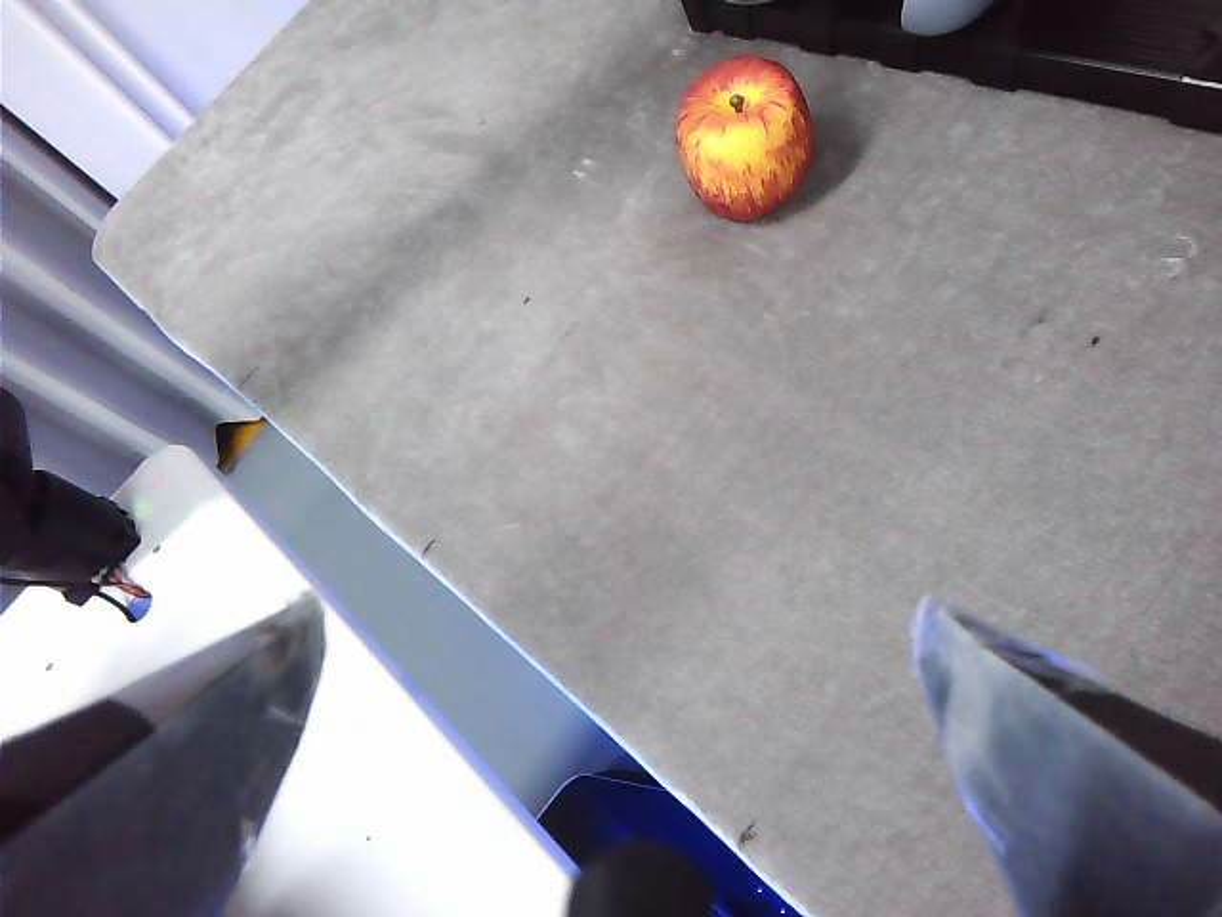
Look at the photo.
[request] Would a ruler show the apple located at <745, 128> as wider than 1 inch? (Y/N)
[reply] Y
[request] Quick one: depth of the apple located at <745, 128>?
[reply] 41.6 centimetres
